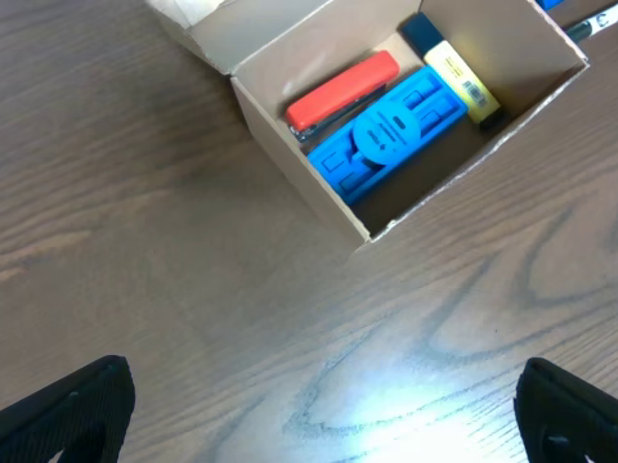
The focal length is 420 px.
1. How far away from the viewer does pixel (552,113) sit in centimeters? Leave out the unit.
36.5
2. Not the pixel distance, the real one: how far is pixel (35,135) from pixel (552,113) in centimeters? Leave out the unit.
45.2
3. What's the depth to pixel (193,371) in centimeters? Leave out the unit.
33.2
